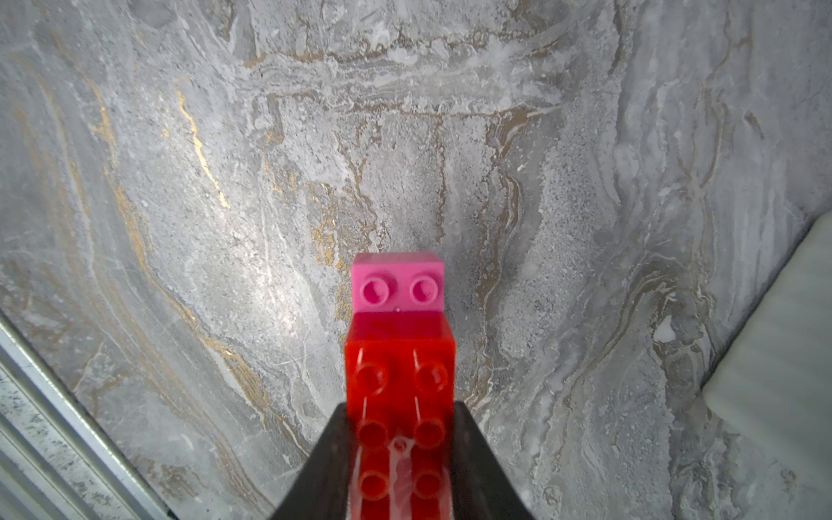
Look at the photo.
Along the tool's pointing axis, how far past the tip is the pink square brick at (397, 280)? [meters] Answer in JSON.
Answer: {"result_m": 0.016}
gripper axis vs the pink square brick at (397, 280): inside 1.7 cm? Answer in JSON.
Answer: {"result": false}
